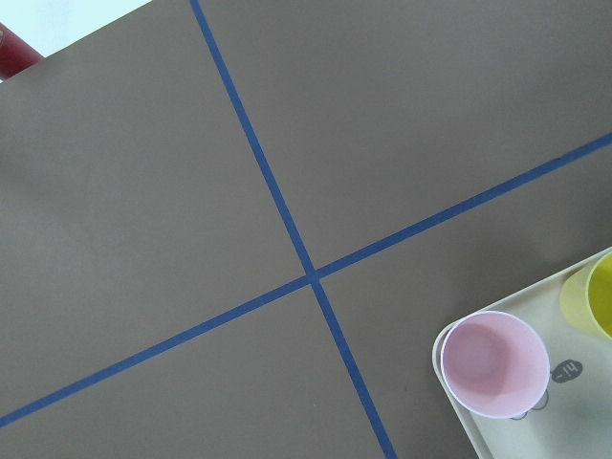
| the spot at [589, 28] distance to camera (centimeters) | 45 |
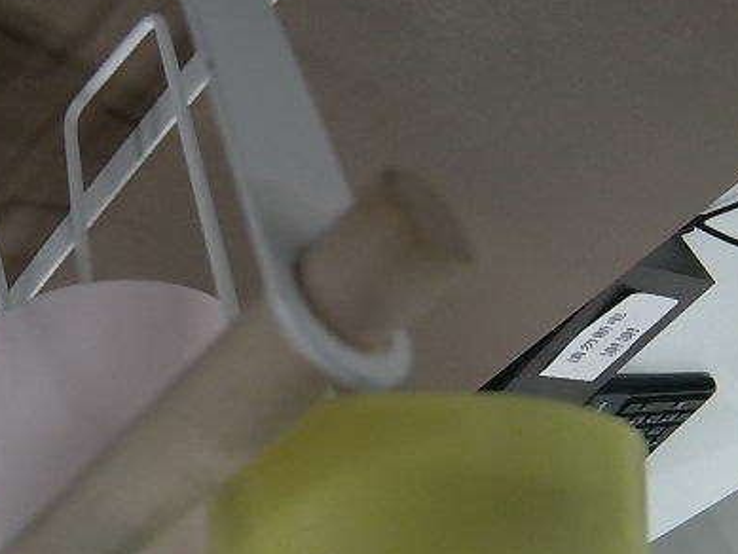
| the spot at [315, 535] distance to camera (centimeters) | 11 |
